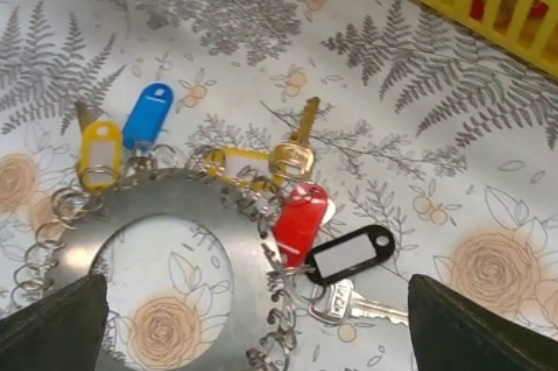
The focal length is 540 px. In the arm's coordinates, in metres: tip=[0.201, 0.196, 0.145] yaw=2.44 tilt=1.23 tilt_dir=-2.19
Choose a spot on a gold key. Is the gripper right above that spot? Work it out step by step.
Gold key: pixel (291, 158)
Spot straight below the gripper: (316, 345)
Offset right in the image ≈ -0.010 m
Offset up in the image ≈ 0.102 m
Image right, in the arm's axes = (cos(yaw), sin(yaw)) = (cos(2.44), sin(2.44)) = (-0.764, 0.645)
Image up, in the arm's axes = (-sin(yaw), cos(yaw)) = (-0.645, -0.764)
Move = offset right × image right + offset up × image up = -0.010 × (-0.764, 0.645) + 0.102 × (-0.645, -0.764) = (-0.058, -0.084) m
New position = tip + move = (0.201, 0.196) + (-0.058, -0.084) = (0.143, 0.112) m
Length of the move = √((-0.058)² + (-0.084)²) = 0.102 m
Lined up (within 0.02 m)? 0.102 ≥ 0.02, so no
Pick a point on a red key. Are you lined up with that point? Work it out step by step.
Red key: pixel (303, 213)
Spot straight below the gripper: (316, 345)
Offset right in the image ≈ -0.004 m
Offset up in the image ≈ 0.068 m
Image right, in the arm's axes = (cos(yaw), sin(yaw)) = (cos(2.44), sin(2.44)) = (-0.764, 0.645)
Image up, in the arm's axes = (-sin(yaw), cos(yaw)) = (-0.645, -0.764)
Move = offset right × image right + offset up × image up = -0.004 × (-0.764, 0.645) + 0.068 × (-0.645, -0.764) = (-0.041, -0.055) m
New position = tip + move = (0.201, 0.196) + (-0.041, -0.055) = (0.160, 0.141) m
Length of the move = √((-0.041)² + (-0.055)²) = 0.069 m
Lined up (within 0.02 m)? 0.069 ≥ 0.02, so no
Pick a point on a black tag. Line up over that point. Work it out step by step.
Black tag: pixel (366, 247)
Spot straight below the gripper: (316, 345)
Offset right in the image ≈ 0.027 m
Offset up in the image ≈ 0.048 m
Image right, in the arm's axes = (cos(yaw), sin(yaw)) = (cos(2.44), sin(2.44)) = (-0.764, 0.645)
Image up, in the arm's axes = (-sin(yaw), cos(yaw)) = (-0.645, -0.764)
Move = offset right × image right + offset up × image up = 0.027 × (-0.764, 0.645) + 0.048 × (-0.645, -0.764) = (-0.052, -0.019) m
New position = tip + move = (0.201, 0.196) + (-0.052, -0.019) = (0.149, 0.177) m
Length of the move = √((-0.052)² + (-0.019)²) = 0.055 m
Lined up to begin with (within 0.02 m)? 0.055 ≥ 0.02, so no
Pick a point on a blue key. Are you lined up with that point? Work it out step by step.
Blue key: pixel (142, 126)
Spot straight below the gripper: (316, 345)
Offset right in the image ≈ -0.099 m
Offset up in the image ≈ 0.131 m
Image right, in the arm's axes = (cos(yaw), sin(yaw)) = (cos(2.44), sin(2.44)) = (-0.764, 0.645)
Image up, in the arm's axes = (-sin(yaw), cos(yaw)) = (-0.645, -0.764)
Move = offset right × image right + offset up × image up = -0.099 × (-0.764, 0.645) + 0.131 × (-0.645, -0.764) = (-0.009, -0.164) m
New position = tip + move = (0.201, 0.196) + (-0.009, -0.164) = (0.192, 0.032) m
Length of the move = √((-0.009)² + (-0.164)²) = 0.164 m
Lined up (within 0.02 m)? 0.164 ≥ 0.02, so no
